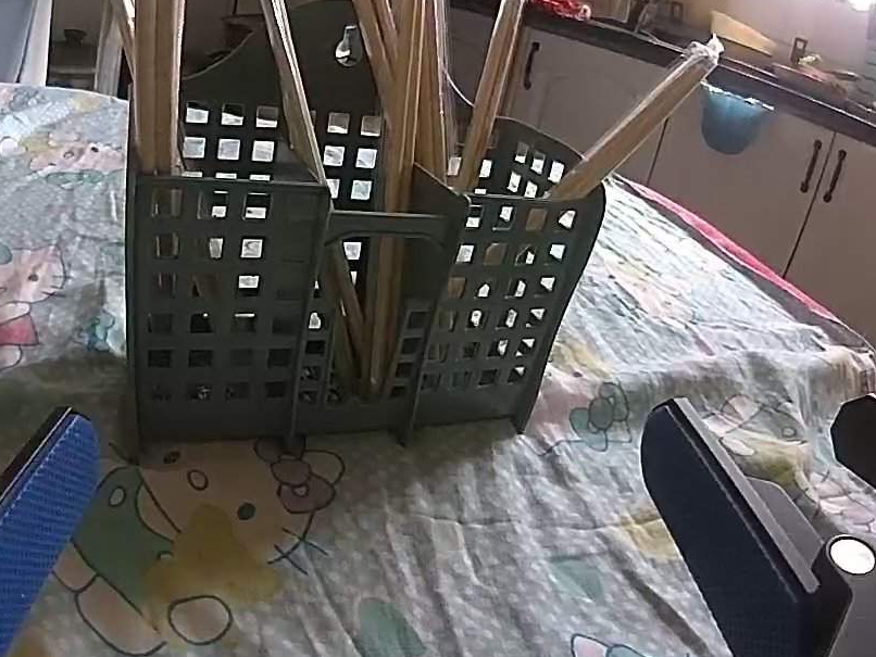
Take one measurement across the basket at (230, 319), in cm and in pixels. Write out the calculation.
Actual size ≈ 15.2 cm
Edges: (362, 56), (369, 430)
Size in the image = sqrt((369 - 362)^2 + (430 - 56)^2) = 374 px
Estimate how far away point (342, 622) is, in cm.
17.6
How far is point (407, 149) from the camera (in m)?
0.26
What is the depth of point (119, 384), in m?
0.25
